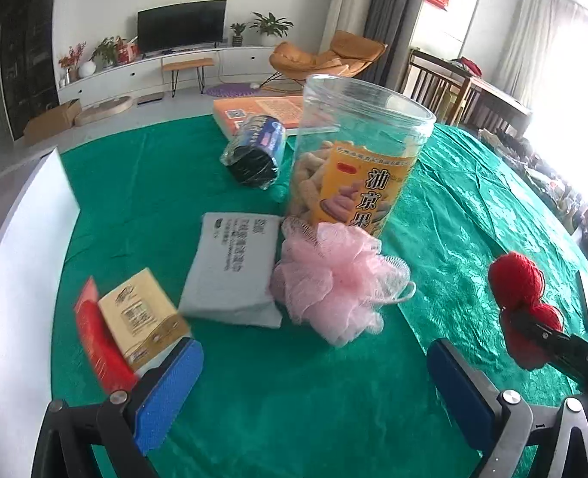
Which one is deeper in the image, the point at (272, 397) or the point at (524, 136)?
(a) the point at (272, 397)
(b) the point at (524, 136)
(b) the point at (524, 136)
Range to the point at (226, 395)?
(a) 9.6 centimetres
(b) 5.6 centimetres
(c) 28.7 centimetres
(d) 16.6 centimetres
(d) 16.6 centimetres
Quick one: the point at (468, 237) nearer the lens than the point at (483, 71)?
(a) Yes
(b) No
(a) Yes
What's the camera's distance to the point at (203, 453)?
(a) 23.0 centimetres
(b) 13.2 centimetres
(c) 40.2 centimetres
(b) 13.2 centimetres
